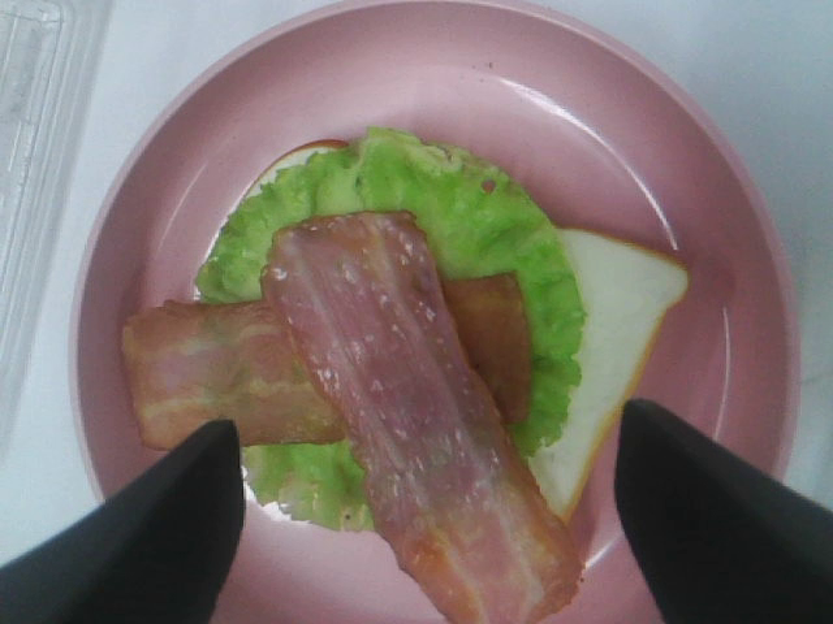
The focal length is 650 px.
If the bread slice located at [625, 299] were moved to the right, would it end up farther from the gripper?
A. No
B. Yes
B
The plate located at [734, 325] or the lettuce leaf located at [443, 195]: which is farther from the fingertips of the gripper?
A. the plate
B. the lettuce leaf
A
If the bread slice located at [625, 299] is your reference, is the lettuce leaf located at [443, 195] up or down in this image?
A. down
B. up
B
